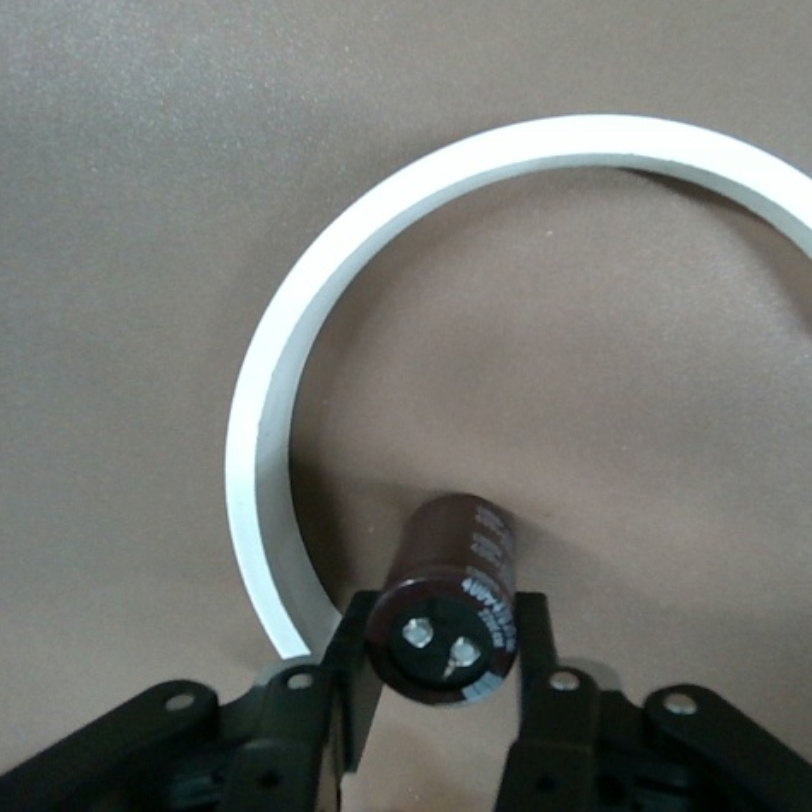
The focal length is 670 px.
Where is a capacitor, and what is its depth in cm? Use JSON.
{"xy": [452, 595], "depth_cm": 12.9}
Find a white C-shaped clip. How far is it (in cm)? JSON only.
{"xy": [298, 358], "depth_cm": 14.8}
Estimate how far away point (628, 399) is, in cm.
16.2
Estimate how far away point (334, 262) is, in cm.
13.3
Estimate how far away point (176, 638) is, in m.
0.183
